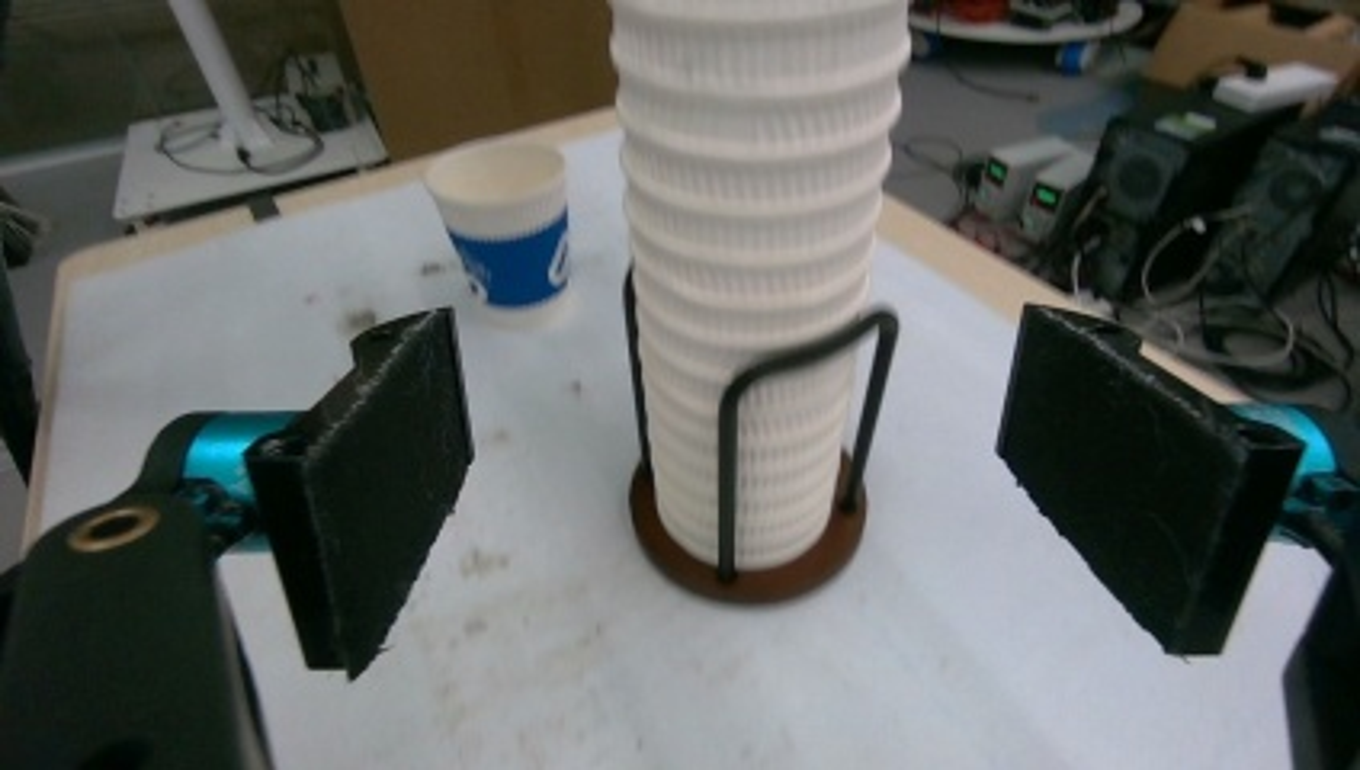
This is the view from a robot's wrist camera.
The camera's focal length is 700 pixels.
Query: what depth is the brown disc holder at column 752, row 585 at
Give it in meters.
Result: The camera is 0.283 m from the brown disc holder at column 752, row 585.
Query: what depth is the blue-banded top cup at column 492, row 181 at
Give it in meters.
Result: The camera is 0.411 m from the blue-banded top cup at column 492, row 181.
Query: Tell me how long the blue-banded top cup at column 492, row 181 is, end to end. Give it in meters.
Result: That's around 0.102 m.
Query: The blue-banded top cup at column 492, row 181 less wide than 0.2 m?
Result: Yep
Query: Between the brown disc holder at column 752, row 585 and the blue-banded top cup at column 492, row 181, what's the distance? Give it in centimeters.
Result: Roughly 27.7 cm.
